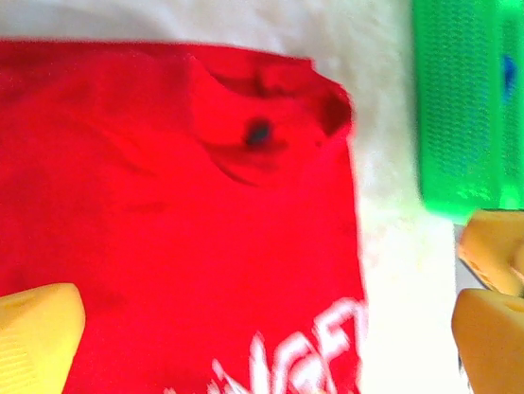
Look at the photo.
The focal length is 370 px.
To tow the green basket at (469, 6) toward the nearer side edge of the picture, do you pull it right? Answer: yes
If the camera had to face away from the red cloth at (172, 180), which way would it rotate, left or right? Answer: right
To protect a centred gripper from the green basket at (469, 6), on which side should a bumper pad go, right or left? Answer: right
To keep the part of the red cloth at (172, 180) in the shot while discarding one half, left or right, which half goes? Answer: right
